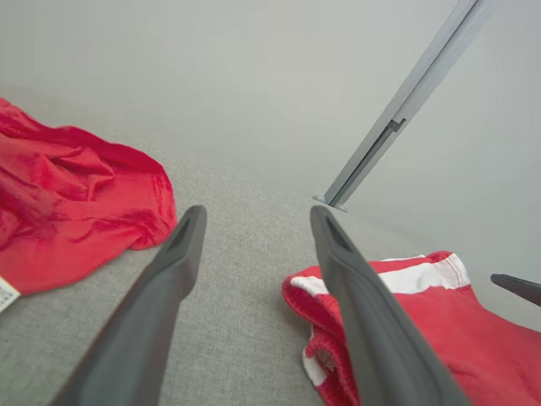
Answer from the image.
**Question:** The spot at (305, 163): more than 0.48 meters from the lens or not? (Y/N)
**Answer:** Y

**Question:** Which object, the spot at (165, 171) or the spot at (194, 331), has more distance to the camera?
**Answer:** the spot at (165, 171)

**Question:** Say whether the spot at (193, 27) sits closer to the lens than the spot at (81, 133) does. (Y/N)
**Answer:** N

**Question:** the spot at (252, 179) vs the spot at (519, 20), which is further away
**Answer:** the spot at (519, 20)

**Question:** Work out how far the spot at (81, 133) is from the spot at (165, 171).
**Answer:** 0.09 meters

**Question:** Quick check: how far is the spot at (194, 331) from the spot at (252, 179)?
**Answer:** 0.24 meters

